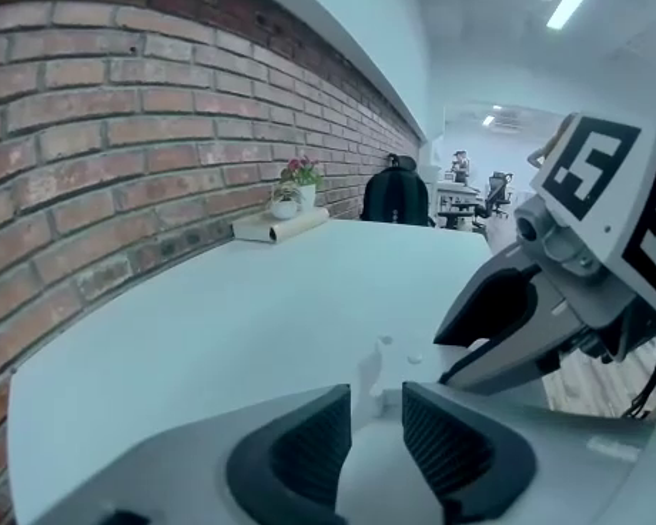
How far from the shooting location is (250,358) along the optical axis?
0.614 ft

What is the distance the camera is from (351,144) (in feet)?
3.452

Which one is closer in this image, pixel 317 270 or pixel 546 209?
pixel 546 209

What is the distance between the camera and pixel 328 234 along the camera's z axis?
527 mm

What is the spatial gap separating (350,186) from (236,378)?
1085 millimetres

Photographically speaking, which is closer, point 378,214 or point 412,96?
point 378,214

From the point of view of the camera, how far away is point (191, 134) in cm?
40.9

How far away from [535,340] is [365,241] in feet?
1.309

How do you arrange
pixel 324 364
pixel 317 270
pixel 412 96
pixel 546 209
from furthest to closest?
pixel 412 96
pixel 317 270
pixel 324 364
pixel 546 209

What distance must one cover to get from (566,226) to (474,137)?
5231mm

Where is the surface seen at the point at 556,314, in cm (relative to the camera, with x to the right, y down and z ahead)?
(11.8, 2.5, 7.2)

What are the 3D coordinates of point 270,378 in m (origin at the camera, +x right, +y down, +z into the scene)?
(-0.051, 0.095, 0.165)

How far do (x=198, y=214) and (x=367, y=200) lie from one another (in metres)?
0.752

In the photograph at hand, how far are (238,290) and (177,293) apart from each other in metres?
0.110

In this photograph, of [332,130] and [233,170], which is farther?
[332,130]

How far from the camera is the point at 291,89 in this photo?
624 mm

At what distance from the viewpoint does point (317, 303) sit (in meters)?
0.265

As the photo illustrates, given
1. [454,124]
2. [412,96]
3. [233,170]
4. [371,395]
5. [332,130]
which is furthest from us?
[454,124]

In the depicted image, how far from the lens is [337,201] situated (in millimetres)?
1009

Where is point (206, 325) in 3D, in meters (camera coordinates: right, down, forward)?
(-0.144, 0.071, 0.236)

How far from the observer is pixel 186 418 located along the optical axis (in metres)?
0.132

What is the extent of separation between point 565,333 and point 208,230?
1.943 ft

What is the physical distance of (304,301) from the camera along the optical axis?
0.270 metres
